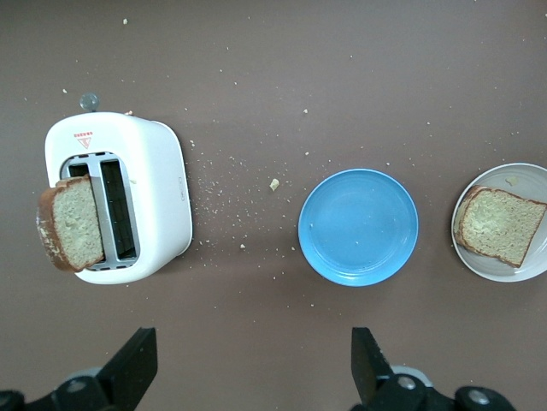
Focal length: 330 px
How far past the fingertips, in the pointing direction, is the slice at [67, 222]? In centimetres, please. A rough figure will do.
21 centimetres.

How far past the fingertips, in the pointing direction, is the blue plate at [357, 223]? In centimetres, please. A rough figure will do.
40 centimetres.

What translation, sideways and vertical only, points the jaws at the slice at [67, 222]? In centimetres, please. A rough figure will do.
Left 22 centimetres, then up 3 centimetres.

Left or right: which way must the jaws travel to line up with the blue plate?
Right.

